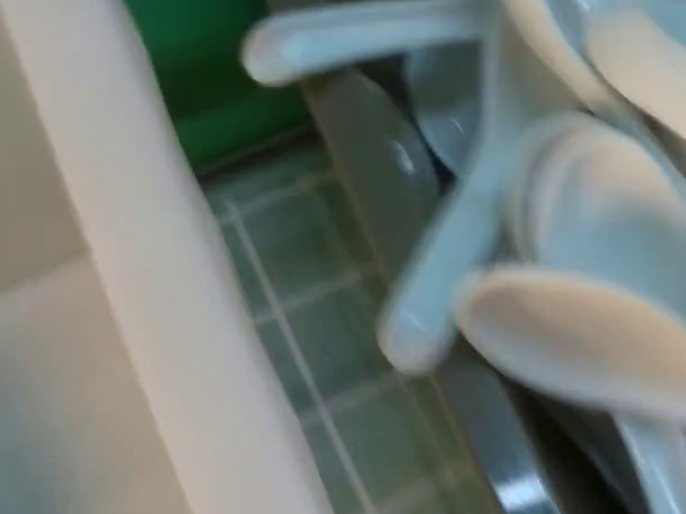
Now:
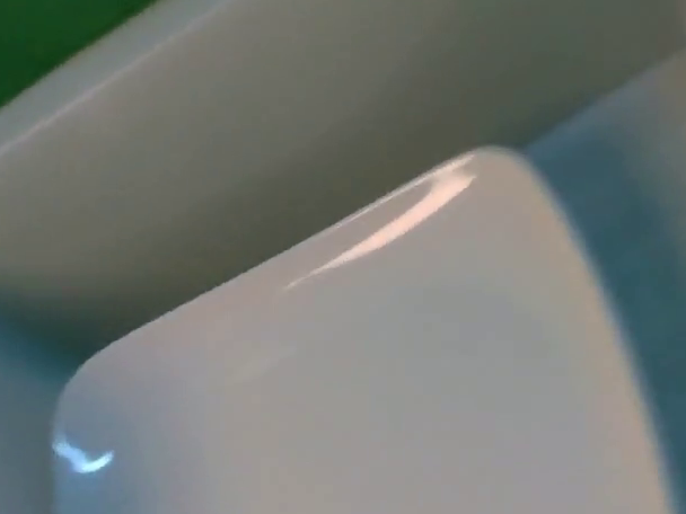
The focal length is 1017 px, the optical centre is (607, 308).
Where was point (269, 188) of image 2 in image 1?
out of view
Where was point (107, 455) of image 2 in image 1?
out of view
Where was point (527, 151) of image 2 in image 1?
out of view
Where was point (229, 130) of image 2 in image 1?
out of view
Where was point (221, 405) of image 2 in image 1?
out of view
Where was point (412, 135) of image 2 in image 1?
out of view
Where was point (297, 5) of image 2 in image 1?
out of view
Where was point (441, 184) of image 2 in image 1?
out of view
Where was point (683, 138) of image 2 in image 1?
[95, 332]
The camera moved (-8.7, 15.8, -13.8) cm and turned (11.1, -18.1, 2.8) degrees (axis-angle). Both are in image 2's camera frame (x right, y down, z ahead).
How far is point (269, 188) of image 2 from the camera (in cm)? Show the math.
Match in image 1: out of view, so can't triangulate
Depth ≈ 48.2 cm
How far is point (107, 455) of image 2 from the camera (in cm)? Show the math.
Match in image 1: out of view, so can't triangulate
Depth ≈ 44.1 cm
